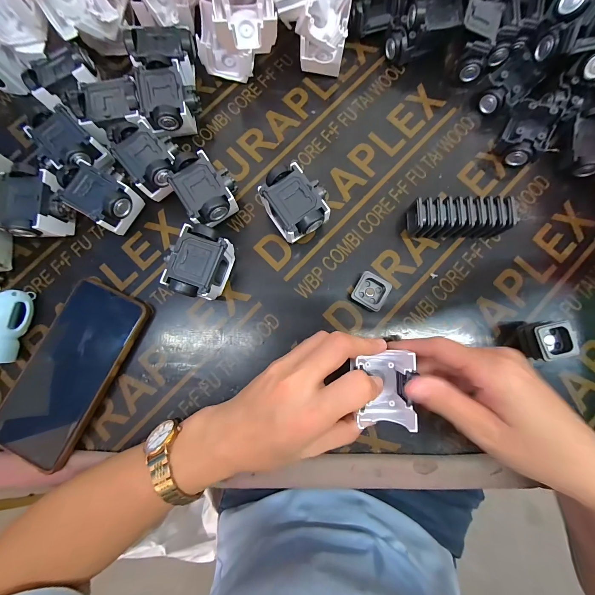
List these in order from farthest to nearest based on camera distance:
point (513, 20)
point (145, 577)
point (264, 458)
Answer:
1. point (145, 577)
2. point (513, 20)
3. point (264, 458)

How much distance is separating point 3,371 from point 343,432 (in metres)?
0.329

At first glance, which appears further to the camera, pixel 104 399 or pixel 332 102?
pixel 332 102

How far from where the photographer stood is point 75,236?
0.909ft

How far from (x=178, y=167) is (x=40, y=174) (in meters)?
0.126

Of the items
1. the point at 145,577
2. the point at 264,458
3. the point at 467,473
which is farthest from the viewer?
the point at 145,577

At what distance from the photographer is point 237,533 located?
37.7cm

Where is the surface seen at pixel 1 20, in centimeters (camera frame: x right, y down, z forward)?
(-28.7, -26.9, 26.0)

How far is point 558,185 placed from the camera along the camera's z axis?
0.938 feet

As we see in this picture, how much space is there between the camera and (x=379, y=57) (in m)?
0.302

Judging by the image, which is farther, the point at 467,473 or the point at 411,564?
the point at 411,564

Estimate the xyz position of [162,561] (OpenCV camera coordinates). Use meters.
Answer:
(-0.249, 0.487, 0.496)

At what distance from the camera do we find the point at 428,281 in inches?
10.46

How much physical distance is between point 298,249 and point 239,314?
0.089 meters

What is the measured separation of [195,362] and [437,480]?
0.790 ft

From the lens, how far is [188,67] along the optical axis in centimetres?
26.7

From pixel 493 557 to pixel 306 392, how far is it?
1105 millimetres

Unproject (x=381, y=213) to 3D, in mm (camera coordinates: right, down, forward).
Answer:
(86, -87, 276)

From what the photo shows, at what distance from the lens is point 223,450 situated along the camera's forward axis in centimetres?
18.9

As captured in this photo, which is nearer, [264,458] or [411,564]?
[264,458]

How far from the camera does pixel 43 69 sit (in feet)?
0.865

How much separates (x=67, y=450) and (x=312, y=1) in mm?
455

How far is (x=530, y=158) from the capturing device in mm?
262
